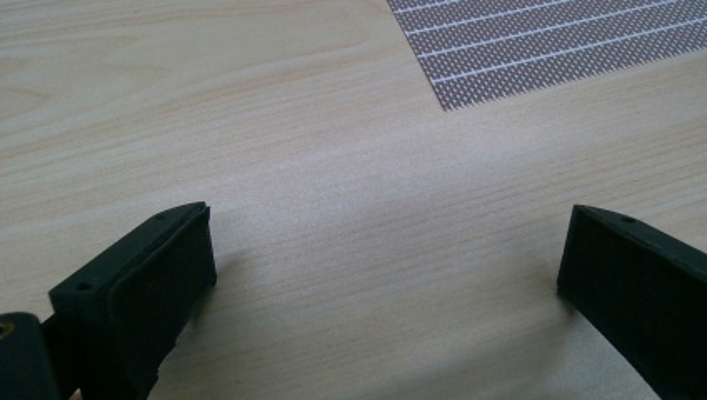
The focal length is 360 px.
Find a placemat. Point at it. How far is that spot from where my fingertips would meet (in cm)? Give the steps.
Where the fingertips would meet: at (384, 224), depth ≈ 11.4 cm
Placemat: at (541, 44), depth ≈ 13.6 cm
Forward = object depth - fingertip depth = 13.6 - 11.4 = 2.2 cm
Right of the fingertips ≈ 6.1 cm
Down from the fingertips ≈ -6.7 cm
Straight-line distance = √(forward² + right² + down²) = √(2.2² + 6.1² + (-6.7)²) = 9.3 cm
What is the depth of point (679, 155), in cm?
11.4
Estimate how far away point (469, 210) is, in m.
0.106
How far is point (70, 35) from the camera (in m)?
0.140
